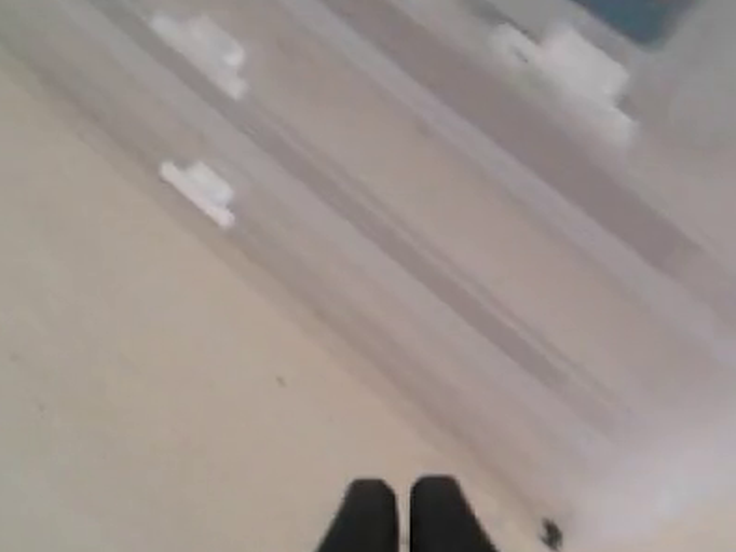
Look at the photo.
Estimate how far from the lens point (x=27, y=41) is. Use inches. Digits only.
13.9

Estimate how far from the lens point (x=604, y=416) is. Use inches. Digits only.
10.2

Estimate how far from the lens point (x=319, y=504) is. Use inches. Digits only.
11.9

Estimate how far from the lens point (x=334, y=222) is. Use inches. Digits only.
11.2

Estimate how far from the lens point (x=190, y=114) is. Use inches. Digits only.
11.4

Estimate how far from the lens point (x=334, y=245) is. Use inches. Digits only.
11.6

